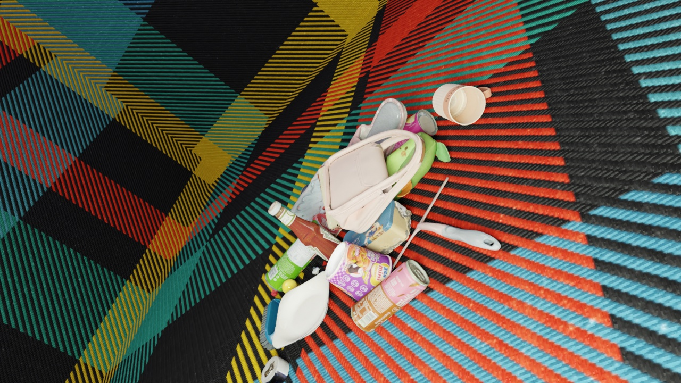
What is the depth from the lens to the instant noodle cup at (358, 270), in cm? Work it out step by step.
Edges: (334, 249), (381, 281)
True size across the view ≈ 11.1 cm
Size in the image = √((381 - 334)² + (281 - 249)²) = 57 px
Focal length ≈ 490 px
Depth = focal length × true size / size in the image = 490 × 11.1 / 57 = 95.4 cm
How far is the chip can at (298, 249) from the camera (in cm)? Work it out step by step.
Edges: (323, 218), (267, 284)
True size across the view ≈ 22.6 cm
Size in the image = √((323 - 267)² + (284 - 218)²) = 87 px
Depth = focal length × true size / size in the image = 490 × 22.6 / 87 = 127.3 cm
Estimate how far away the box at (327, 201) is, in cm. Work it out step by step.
Edges: (319, 168), (335, 230)
True size across the view ≈ 15.8 cm
Size in the image = √((335 - 319)² + (230 - 168)²) = 64 px
Depth = focal length × true size / size in the image = 490 × 15.8 / 64 = 121.0 cm
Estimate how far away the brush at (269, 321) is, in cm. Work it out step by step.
Edges: (273, 299), (267, 349)
True size across the view ≈ 12.3 cm
Size in the image = √((273 - 267)² + (349 - 299)²) = 50 px
Depth = focal length × true size / size in the image = 490 × 12.3 / 50 = 120.5 cm
